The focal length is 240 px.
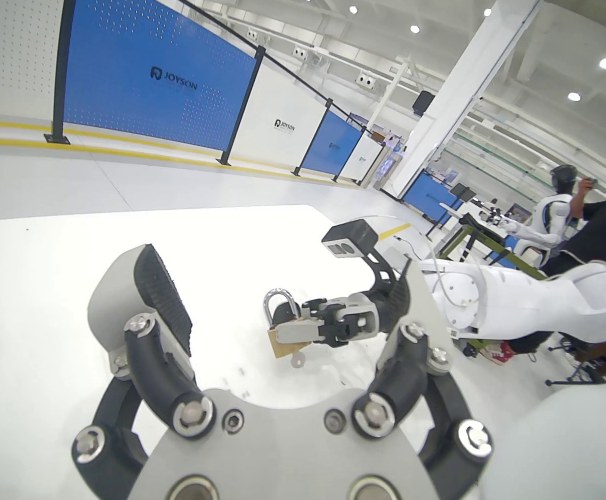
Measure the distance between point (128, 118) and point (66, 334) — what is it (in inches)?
85.31

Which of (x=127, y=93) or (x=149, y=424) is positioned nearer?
(x=149, y=424)

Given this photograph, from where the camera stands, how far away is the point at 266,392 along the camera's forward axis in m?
0.271

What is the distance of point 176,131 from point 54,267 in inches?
88.87

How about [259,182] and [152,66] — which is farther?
[259,182]

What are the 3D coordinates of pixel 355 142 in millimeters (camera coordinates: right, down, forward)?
(956, -1964, 4404)

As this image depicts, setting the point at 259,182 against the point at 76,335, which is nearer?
the point at 76,335

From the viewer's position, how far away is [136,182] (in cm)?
152.4

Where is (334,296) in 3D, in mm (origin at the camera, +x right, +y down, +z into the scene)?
(64, 97, 498)

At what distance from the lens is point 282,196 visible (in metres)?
2.650

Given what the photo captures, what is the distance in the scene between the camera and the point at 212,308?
32.8cm

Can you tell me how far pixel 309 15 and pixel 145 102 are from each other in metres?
6.331

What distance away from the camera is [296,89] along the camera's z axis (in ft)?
9.023

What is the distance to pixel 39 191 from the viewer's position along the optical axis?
1.063 m

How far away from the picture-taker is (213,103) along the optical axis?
2153 millimetres

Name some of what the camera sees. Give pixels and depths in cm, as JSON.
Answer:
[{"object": "small silver key", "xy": [297, 359], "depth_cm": 31.2}]

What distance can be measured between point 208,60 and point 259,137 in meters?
0.989

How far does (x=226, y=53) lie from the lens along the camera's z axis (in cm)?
194.3
